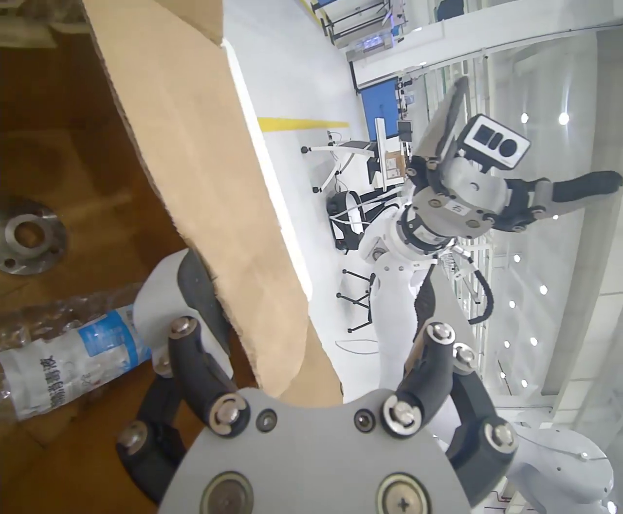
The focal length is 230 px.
> What distance separates pixel (114, 156) from the camera? No need to be exact.
0.2 m
> Between pixel (114, 156) and pixel (316, 316), what's the distance? No need to be exact.
2.1 m
> For the log: distance between pixel (331, 50) and pixel (439, 155)? No need to be exact.
5.2 m
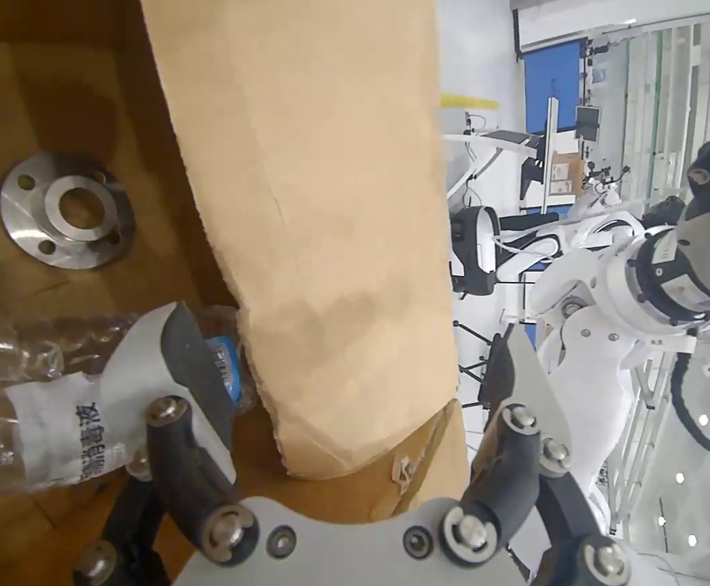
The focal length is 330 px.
> What distance separates pixel (520, 252) from the camera? No need to be exact.
2.5 m
> Between pixel (571, 33) and pixel (9, 437), what's the distance? No need to be exact.
7.0 m
> For the log: distance between pixel (520, 252) and pixel (548, 255)? No need to be exact.
0.2 m
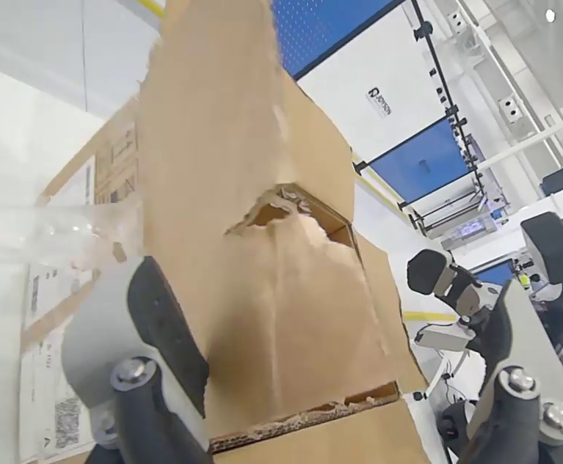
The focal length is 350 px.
> What distance separates pixel (137, 163) from the camera? No need to be exact.
0.2 m
> Between pixel (137, 163) and pixel (445, 7), what's the distance? No need to be exact.
8.4 m
> For the log: distance between pixel (403, 31) and pixel (17, 133)? No need to be exact.
2.6 m
